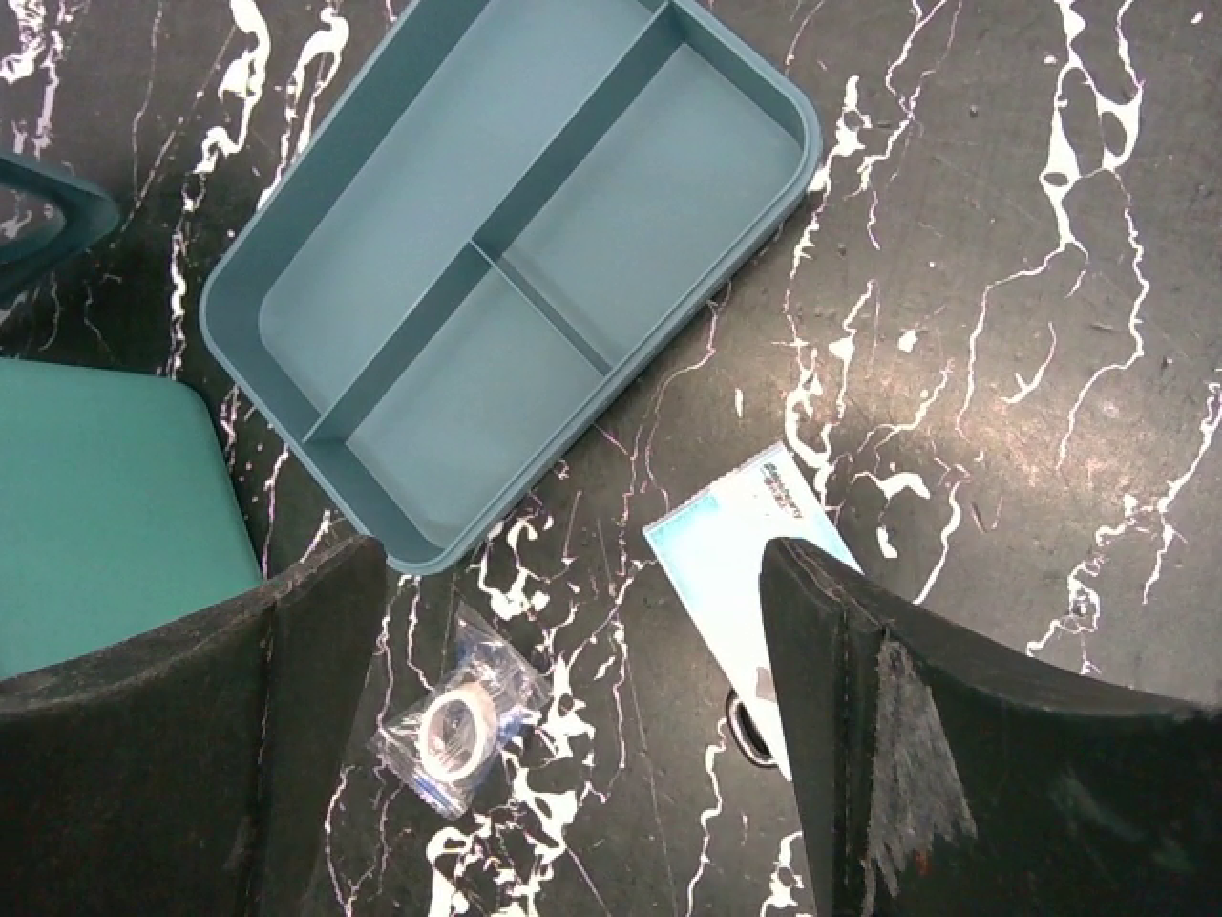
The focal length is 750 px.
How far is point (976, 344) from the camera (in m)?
0.243
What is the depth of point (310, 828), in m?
0.109
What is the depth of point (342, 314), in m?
0.314
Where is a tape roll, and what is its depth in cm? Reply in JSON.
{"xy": [468, 696], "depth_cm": 28.7}
